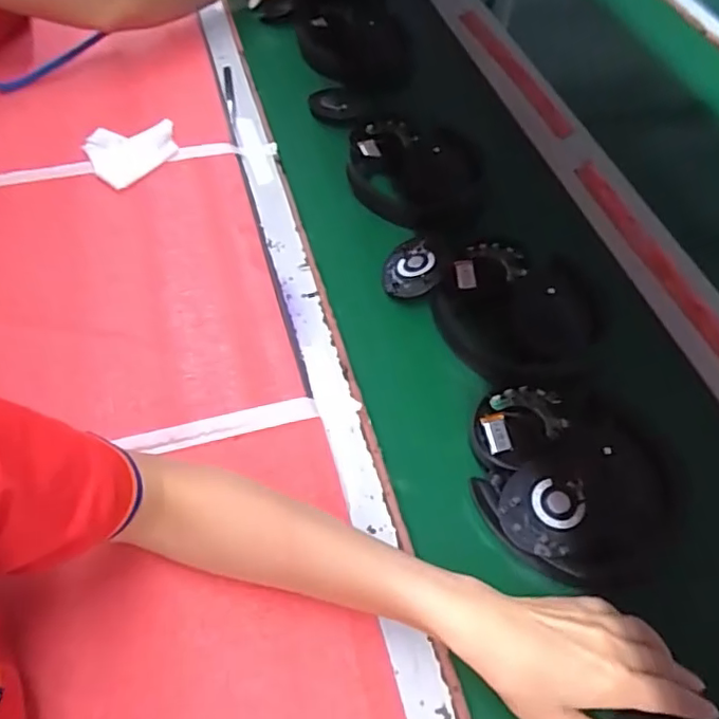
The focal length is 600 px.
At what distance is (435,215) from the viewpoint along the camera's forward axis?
2.051 ft

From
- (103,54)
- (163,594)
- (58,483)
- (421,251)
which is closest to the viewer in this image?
(58,483)

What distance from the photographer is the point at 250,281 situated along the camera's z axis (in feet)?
1.85

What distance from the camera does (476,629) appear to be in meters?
0.33

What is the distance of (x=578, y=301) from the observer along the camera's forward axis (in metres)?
0.54

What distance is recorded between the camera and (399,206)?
2.086 feet

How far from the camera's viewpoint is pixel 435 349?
1.813ft

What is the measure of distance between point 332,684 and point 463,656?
0.10m

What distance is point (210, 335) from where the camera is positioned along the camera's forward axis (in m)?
0.53

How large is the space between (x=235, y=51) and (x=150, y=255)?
1.196 ft

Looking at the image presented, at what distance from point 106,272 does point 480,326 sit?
1.147 feet

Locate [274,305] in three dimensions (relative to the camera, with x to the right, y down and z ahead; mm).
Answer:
(-79, -51, 554)

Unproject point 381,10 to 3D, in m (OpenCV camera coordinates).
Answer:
(0.029, -0.461, 0.784)

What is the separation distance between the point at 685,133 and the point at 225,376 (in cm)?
177.7

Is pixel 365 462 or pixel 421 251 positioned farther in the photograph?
pixel 421 251

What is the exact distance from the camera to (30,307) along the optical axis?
513 mm

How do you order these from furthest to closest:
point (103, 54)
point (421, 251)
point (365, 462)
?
point (103, 54) → point (421, 251) → point (365, 462)

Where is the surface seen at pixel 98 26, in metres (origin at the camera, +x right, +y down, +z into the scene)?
(-0.302, -0.385, 0.689)

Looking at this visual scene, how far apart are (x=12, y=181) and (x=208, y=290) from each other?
10.33 inches

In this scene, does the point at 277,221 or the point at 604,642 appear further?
the point at 277,221

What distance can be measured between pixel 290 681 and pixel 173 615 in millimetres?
89

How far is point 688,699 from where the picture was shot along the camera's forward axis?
35.9 cm

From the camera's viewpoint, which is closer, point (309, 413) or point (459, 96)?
point (309, 413)
